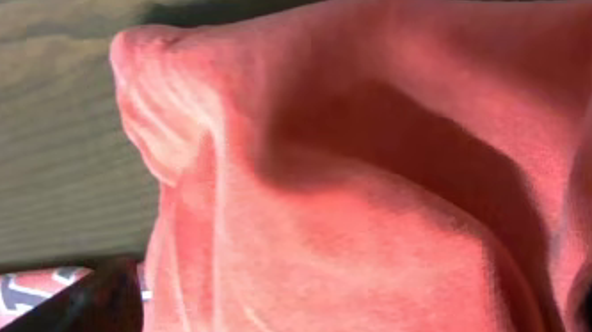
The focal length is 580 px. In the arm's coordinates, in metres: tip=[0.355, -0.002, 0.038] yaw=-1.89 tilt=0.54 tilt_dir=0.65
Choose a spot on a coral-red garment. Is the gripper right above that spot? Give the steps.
Coral-red garment: at (422, 151)
Spot straight below the gripper: (412, 255)
Gap right in the picture ≈ -0.004 m
Gap up in the picture ≈ 0.018 m
Picture right, in the arm's axes = (cos(yaw), sin(yaw)) = (cos(-1.89), sin(-1.89)) = (-0.314, -0.949)
Picture up, in the arm's axes = (-sin(yaw), cos(yaw)) = (0.949, -0.314)
Move = gap right × picture right + gap up × picture up = -0.004 × (-0.314, -0.949) + 0.018 × (0.949, -0.314) = (0.018, -0.002) m
Goal = tip + move = (0.355, -0.002) + (0.018, -0.002) = (0.373, -0.004) m
Distance to move = √(0.018² + (-0.002)²) = 0.018 m
Lined up (within 0.02 m)? 0.018 < 0.02, so yes
